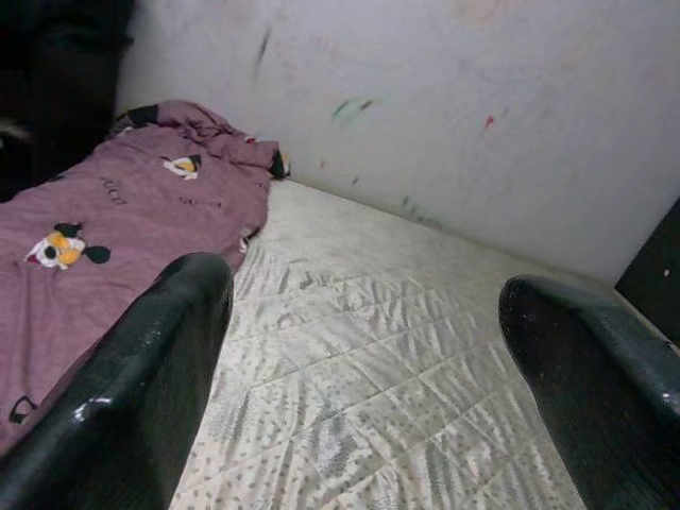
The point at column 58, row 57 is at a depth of 995mm.
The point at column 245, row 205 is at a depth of 1027mm.
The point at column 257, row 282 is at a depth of 828mm.
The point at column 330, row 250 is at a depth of 1047mm.
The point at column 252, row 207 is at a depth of 1030mm.
